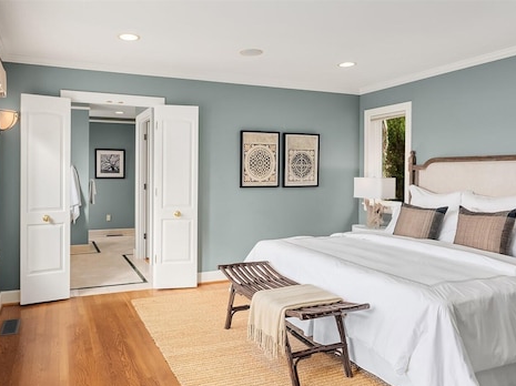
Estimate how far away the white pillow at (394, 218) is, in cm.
435.5
